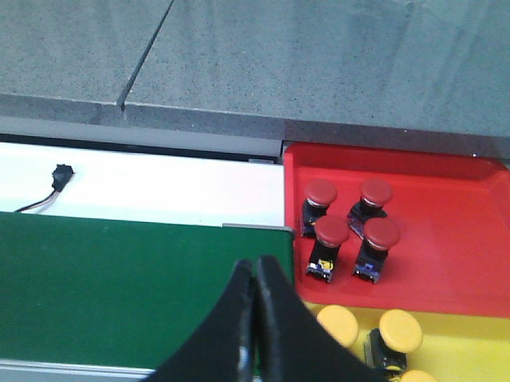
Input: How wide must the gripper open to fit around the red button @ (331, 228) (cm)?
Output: 3.6 cm
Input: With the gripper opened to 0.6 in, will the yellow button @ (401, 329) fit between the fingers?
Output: no
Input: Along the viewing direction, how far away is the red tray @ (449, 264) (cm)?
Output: 48.5 cm
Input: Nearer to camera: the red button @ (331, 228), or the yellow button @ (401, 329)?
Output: the yellow button
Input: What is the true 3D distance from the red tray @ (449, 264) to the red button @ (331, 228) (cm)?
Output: 17.7 cm
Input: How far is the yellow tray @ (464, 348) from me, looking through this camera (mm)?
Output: 416 mm
